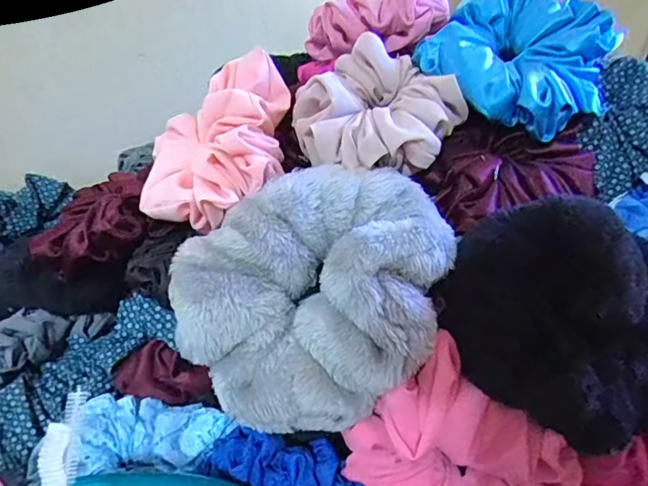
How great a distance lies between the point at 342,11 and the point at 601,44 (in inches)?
6.62

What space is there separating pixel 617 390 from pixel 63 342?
0.350 meters

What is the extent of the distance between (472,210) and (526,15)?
0.150 meters

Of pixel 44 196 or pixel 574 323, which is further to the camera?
pixel 44 196

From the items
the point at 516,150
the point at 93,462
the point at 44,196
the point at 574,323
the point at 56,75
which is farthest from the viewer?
the point at 56,75

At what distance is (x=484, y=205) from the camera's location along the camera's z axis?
283 mm

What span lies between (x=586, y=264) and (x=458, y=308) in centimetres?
6.3

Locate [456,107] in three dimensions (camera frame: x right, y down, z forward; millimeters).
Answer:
(82, -83, 305)

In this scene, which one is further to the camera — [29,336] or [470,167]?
[29,336]

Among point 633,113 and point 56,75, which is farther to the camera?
point 56,75

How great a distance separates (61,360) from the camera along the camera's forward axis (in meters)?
0.346

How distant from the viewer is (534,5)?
0.330 metres

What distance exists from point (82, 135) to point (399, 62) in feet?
1.658

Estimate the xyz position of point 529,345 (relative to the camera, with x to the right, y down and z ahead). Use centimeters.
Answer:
(9.7, 4.9, 23.4)

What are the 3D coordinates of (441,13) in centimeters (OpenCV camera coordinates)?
(8.6, -16.9, 36.4)

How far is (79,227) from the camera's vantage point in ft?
1.117

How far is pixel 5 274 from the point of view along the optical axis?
355mm

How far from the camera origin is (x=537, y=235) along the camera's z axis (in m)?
0.241

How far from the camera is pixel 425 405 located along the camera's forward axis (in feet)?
0.759

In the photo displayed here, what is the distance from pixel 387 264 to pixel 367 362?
0.046m

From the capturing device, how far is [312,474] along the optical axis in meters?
0.253

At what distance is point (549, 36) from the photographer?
32.2 cm

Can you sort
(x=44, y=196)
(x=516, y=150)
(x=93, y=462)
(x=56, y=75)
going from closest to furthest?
(x=93, y=462) → (x=516, y=150) → (x=44, y=196) → (x=56, y=75)
